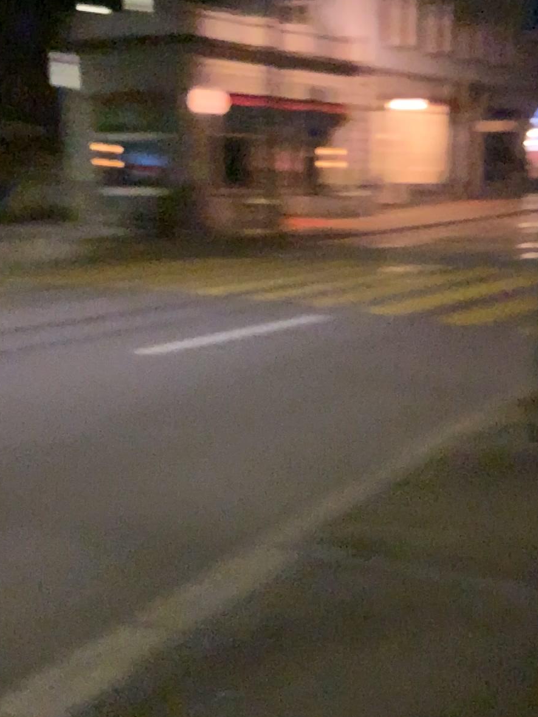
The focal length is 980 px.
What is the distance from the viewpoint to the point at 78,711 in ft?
9.67

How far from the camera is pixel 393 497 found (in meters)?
4.84

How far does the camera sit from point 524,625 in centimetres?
343

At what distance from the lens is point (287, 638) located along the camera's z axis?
3409 mm

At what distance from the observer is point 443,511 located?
4.62 m

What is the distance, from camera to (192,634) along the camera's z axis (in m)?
3.50

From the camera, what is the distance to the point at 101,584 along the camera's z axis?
4.14 m

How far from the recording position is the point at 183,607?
3.80 metres
